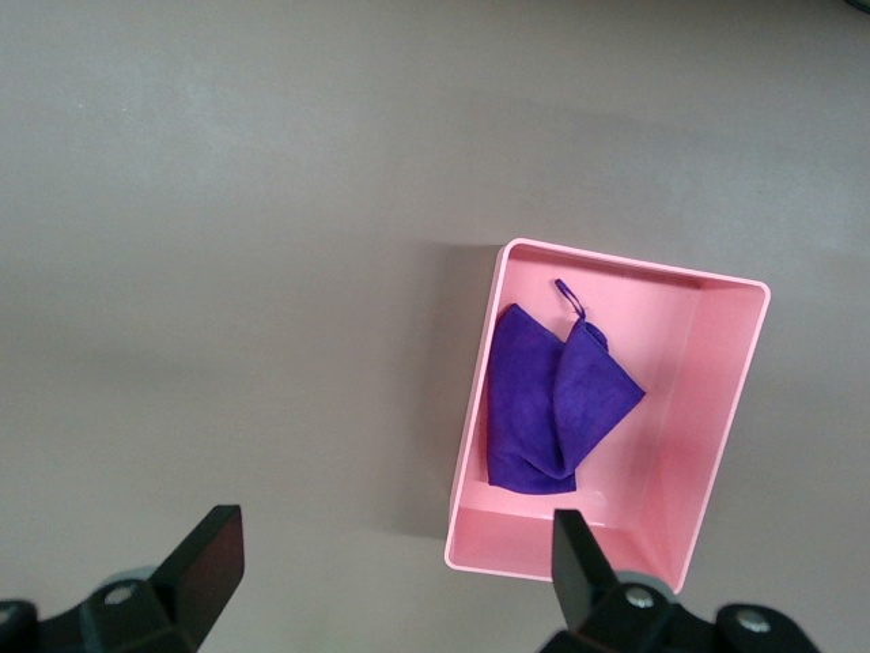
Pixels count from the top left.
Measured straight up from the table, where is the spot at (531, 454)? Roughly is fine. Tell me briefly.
The spot at (531, 454) is 1 in above the table.
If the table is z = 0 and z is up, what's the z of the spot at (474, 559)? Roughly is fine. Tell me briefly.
Relative to the table, the height of the spot at (474, 559) is 3 in.
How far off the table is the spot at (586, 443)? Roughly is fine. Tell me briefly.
The spot at (586, 443) is 1 in above the table.
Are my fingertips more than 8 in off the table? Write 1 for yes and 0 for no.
1
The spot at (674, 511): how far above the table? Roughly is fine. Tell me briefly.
Measured up from the table, the spot at (674, 511) is at 2 in.
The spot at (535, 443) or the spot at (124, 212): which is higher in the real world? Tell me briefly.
The one that's higher is the spot at (535, 443).
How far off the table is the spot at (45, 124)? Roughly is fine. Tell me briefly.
Measured up from the table, the spot at (45, 124) is at 0 in.
